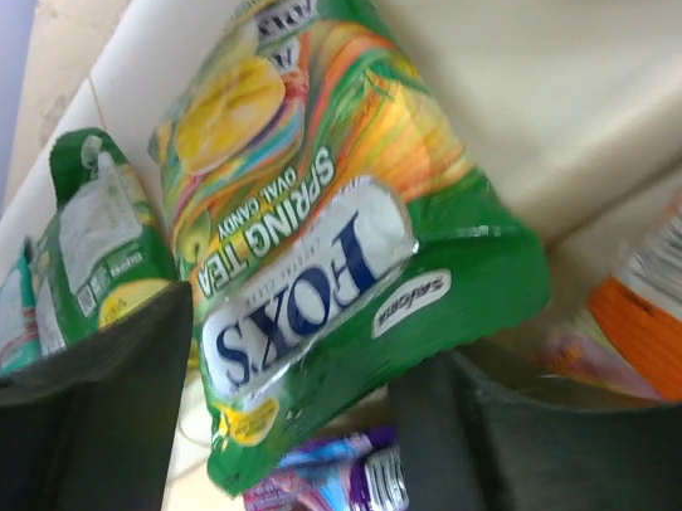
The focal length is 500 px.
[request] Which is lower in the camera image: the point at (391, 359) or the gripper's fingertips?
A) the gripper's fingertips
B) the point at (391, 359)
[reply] B) the point at (391, 359)
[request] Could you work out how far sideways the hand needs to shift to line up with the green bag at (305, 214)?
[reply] right 0.6 centimetres
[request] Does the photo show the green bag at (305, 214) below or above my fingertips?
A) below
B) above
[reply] B) above
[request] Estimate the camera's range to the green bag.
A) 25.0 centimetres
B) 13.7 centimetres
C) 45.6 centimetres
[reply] B) 13.7 centimetres
